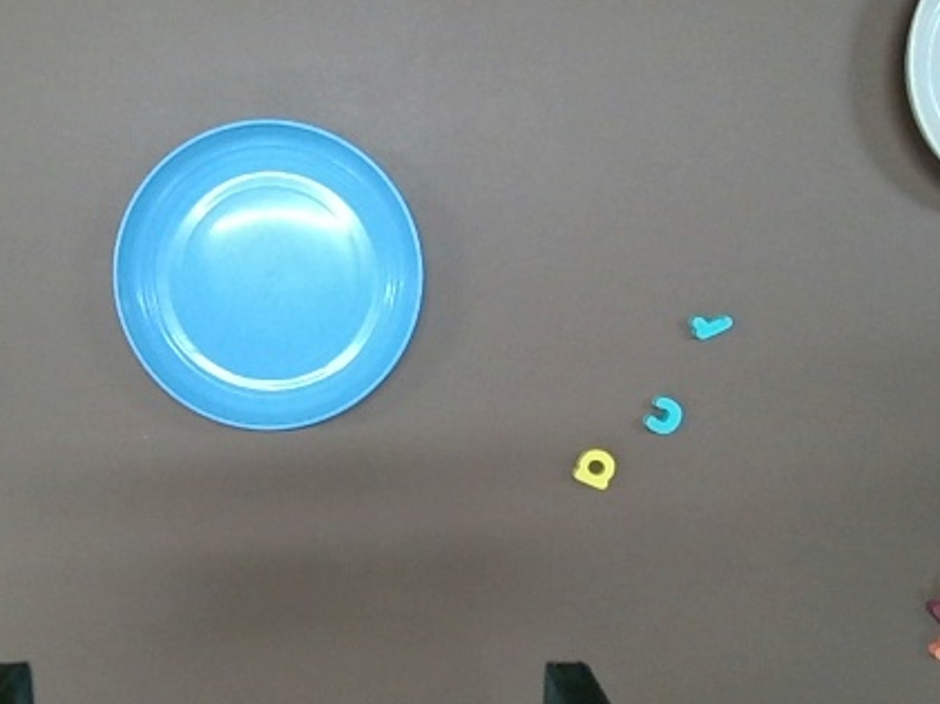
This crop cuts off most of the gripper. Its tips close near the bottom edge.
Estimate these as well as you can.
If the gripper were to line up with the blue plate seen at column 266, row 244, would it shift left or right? left
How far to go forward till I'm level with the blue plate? 41.5 cm
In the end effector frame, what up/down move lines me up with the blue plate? up 9.8 cm
